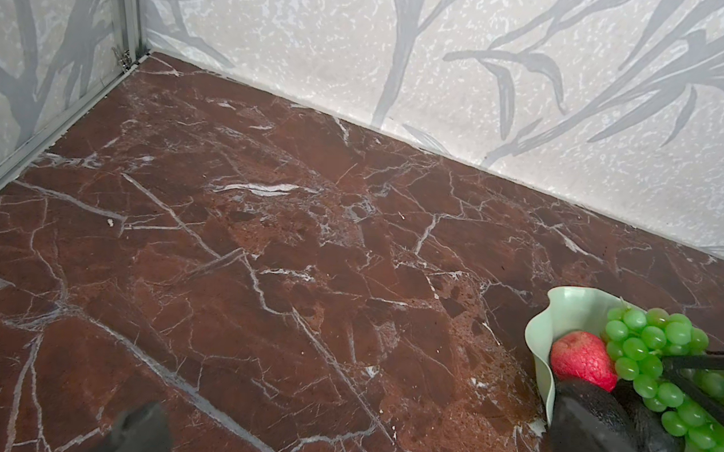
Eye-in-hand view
### How much greater is the camera distance to the spot at (416,195) than to the spot at (231,292)? [millimetres] Roughly is fine. Leave out the unit.
175

### Let me know the depth of the spot at (520,255). [millimetres] Roughly is fine. Leave out the unit.
535

### How far does the spot at (497,249) lie from the point of view of this shot? [millimetres] Roughly is fine. Leave out the unit.
526

### Estimate the true distance between the spot at (116,132) and the spot at (497,249). [millimetres] Roughly is fine. Leave out the unit.
492

### The spot at (309,372) or the spot at (116,132), farther from camera?
spot at (116,132)

### Give the depth of the spot at (433,318) relative to the camera. [millimetres] Roughly is fine. Leave out the unit.
423

